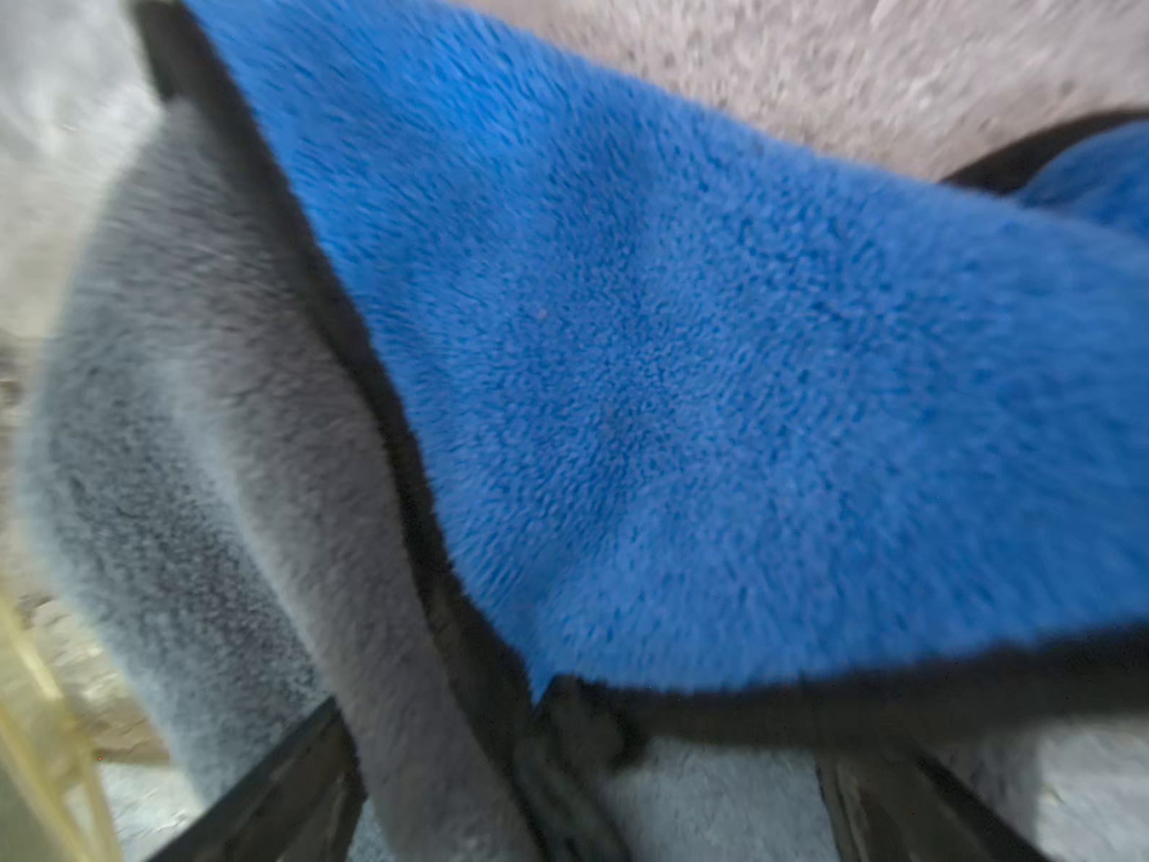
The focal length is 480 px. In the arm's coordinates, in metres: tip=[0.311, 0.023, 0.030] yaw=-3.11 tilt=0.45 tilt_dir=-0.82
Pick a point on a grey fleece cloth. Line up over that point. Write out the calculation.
Grey fleece cloth: pixel (151, 536)
Going straight down, the gripper lands at: (629, 642)
Offset right in the picture ≈ -0.072 m
Offset up in the picture ≈ 0.033 m
Picture right, in the arm's axes = (cos(yaw), sin(yaw)) = (cos(-3.11), sin(-3.11)) = (-1.000, -0.032)
Picture up, in the arm's axes = (-sin(yaw), cos(yaw)) = (0.032, -1.000)
Move = offset right * picture right + offset up * picture up = -0.072 * (-1.000, -0.032) + 0.033 * (0.032, -1.000) = (0.073, -0.031) m
Goal = tip + move = (0.311, 0.023) + (0.073, -0.031) = (0.384, -0.008) m
Distance to move = sqrt(0.073^2 + (-0.031)^2) = 0.079 m
Already lined up (within 0.02 m)? 0.079 >= 0.02, so no
